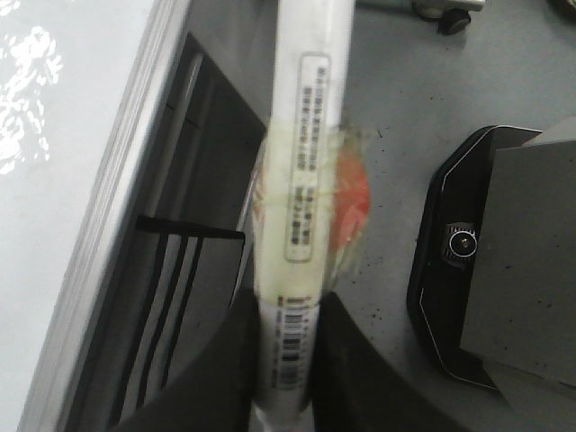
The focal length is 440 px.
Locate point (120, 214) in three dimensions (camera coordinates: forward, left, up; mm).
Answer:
(260, 98, -10)

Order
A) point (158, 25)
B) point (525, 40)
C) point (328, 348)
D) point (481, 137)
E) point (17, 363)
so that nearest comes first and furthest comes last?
point (328, 348), point (17, 363), point (158, 25), point (481, 137), point (525, 40)

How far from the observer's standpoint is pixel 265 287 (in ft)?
0.33

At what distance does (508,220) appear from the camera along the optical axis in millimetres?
721

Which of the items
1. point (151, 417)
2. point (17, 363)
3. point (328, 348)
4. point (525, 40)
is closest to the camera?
point (151, 417)

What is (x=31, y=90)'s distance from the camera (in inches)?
9.11

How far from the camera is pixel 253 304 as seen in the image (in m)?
0.10

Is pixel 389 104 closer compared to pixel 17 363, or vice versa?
pixel 17 363

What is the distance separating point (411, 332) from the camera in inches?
38.87

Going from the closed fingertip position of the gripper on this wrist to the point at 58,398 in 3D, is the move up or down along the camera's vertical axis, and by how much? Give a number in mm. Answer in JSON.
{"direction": "down", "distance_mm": 79}

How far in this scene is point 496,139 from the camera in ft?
2.94

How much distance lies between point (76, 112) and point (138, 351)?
24.1cm

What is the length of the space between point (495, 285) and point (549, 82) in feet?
1.85

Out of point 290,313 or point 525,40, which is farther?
point 525,40

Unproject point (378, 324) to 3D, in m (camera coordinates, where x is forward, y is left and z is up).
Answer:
(1.003, -0.202, -0.285)

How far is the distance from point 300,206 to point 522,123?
1.07m

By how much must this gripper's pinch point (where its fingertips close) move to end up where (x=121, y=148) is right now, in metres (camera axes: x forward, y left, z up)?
(0.142, 0.096, 0.062)

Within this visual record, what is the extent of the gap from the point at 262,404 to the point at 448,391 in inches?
39.09

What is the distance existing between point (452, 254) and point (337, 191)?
2.640ft

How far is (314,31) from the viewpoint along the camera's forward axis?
0.09 metres

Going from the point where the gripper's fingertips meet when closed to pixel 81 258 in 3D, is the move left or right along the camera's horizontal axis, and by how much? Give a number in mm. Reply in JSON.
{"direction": "left", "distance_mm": 116}

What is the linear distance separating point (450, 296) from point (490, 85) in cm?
50.6

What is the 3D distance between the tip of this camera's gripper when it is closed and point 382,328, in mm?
945

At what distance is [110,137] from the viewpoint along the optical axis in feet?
0.84

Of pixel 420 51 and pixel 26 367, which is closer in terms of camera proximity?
pixel 26 367

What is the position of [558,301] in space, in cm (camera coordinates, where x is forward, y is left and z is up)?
(56.1, -33.8, -12.9)

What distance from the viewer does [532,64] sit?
1025mm
